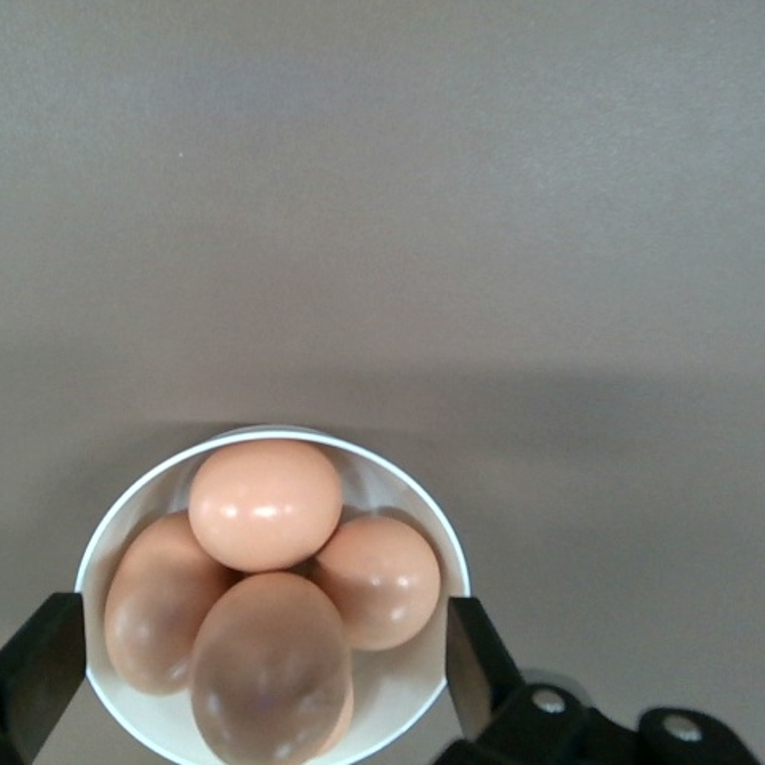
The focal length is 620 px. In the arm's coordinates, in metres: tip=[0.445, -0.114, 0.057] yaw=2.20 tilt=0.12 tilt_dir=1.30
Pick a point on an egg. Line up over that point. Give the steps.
Egg: pixel (266, 498)
Where the gripper would land: (270, 609)
Offset right in the image ≈ 0.000 m
Offset up in the image ≈ 0.026 m
Image right, in the arm's axes = (cos(yaw), sin(yaw)) = (cos(2.20), sin(2.20)) = (-0.589, 0.808)
Image up, in the arm's axes = (-sin(yaw), cos(yaw)) = (-0.808, -0.589)
Move = offset right × image right + offset up × image up = 0.000 × (-0.589, 0.808) + 0.026 × (-0.808, -0.589) = (-0.021, -0.015) m
New position = tip + move = (0.445, -0.114) + (-0.021, -0.015) = (0.424, -0.129) m
Length of the move = √((-0.021)² + (-0.015)²) = 0.026 m
Already lined up (within 0.02 m)? 0.026 ≥ 0.02, so no
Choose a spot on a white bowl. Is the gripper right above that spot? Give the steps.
White bowl: pixel (397, 681)
Where the gripper would land: (270, 609)
Offset right in the image ≈ 0.040 m
Offset up in the image ≈ -0.042 m
Image right, in the arm's axes = (cos(yaw), sin(yaw)) = (cos(2.20), sin(2.20)) = (-0.589, 0.808)
Image up, in the arm's axes = (-sin(yaw), cos(yaw)) = (-0.808, -0.589)
Move = offset right × image right + offset up × image up = 0.040 × (-0.589, 0.808) + (-0.042) × (-0.808, -0.589) = (0.010, 0.057) m
New position = tip + move = (0.445, -0.114) + (0.010, 0.057) = (0.455, -0.057) m
Length of the move = √(0.010² + 0.057²) = 0.058 m
Lined up (within 0.02 m)? 0.058 ≥ 0.02, so no
